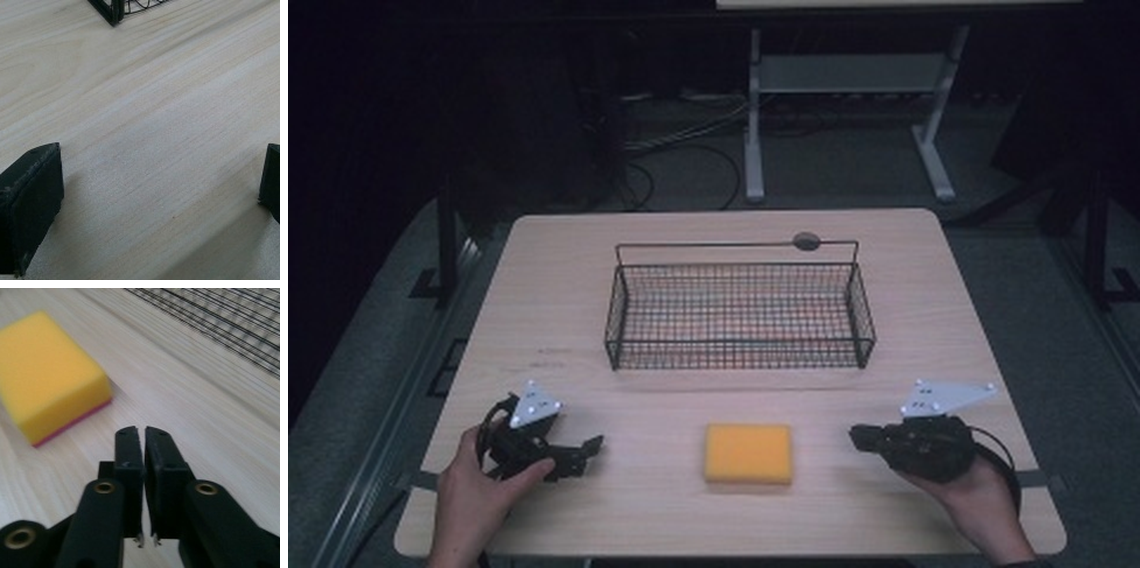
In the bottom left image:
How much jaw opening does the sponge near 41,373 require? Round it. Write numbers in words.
seven centimetres
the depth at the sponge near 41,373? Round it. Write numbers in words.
eighteen centimetres
